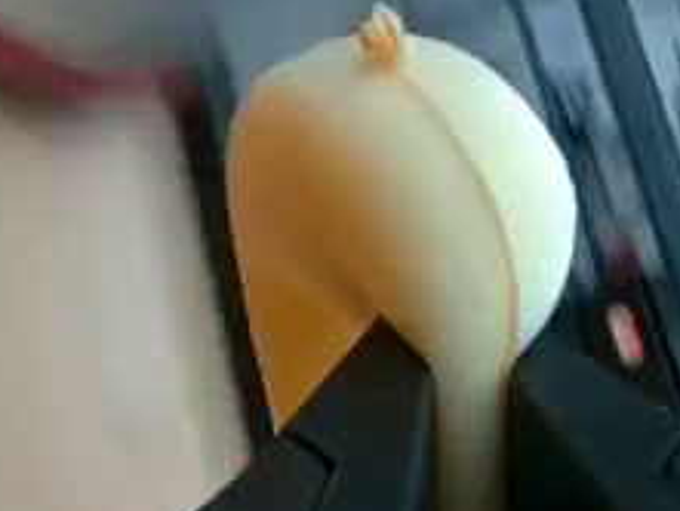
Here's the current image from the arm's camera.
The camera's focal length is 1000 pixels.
Along the viewing direction, how far away is the spot at pixel (x=66, y=303)? No need to be exact.
Roughly 31 cm
Find the distance between the spot at pixel (x=63, y=136) and the camera. No need to be exact.
Roughly 33 cm
How far is the spot at pixel (x=589, y=481) located from the spot at pixel (x=558, y=7)? No need to be exact.
Roughly 277 cm
how far is it the spot at pixel (x=63, y=136) to the spot at pixel (x=518, y=210)
No need to be exact.
Roughly 26 cm
Please tell me the depth of the spot at pixel (x=296, y=398) as seen from the camera. No need to be exact.
Roughly 12 cm
